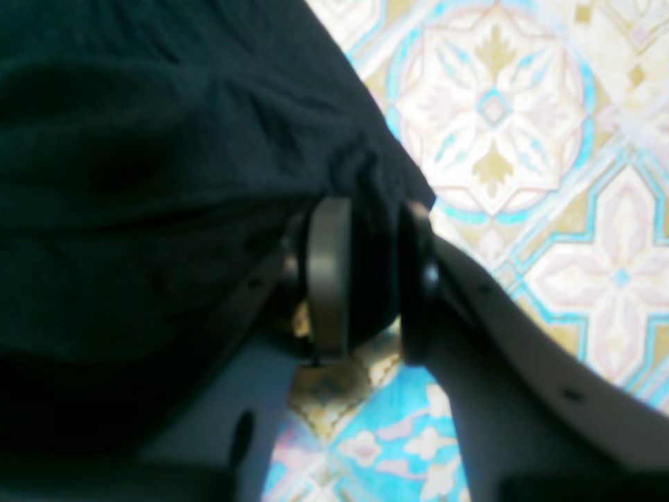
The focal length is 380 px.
Operator: depth of the surface at (401, 462)
Report lengths in inches. Digits only.
Robot: 5.8
Operator: Who's farther from the camera here, the surface at (150, 120) or the surface at (516, 28)?
Robot: surface at (516, 28)
Operator: Checking: how far is the surface at (45, 328) from my camera right now in inches? Digits only.
Robot: 4.6
Operator: What's the depth of the surface at (469, 50) in this frame in inches? Digits only.
Robot: 5.6
Operator: Of the surface at (504, 40) and the surface at (104, 150), which one is farther from the camera?
Robot: surface at (504, 40)
